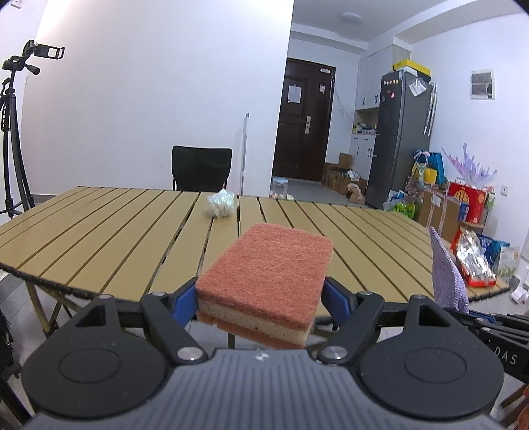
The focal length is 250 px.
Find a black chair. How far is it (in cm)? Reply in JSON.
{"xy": [202, 169], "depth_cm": 139.9}
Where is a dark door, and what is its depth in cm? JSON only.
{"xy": [306, 119], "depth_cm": 396.9}
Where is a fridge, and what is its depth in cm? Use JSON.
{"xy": [401, 135], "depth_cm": 240.0}
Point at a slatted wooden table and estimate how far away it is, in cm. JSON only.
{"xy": [99, 238], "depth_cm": 37.8}
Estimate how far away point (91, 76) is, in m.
1.49
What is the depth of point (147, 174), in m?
1.84
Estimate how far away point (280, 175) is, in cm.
421.2
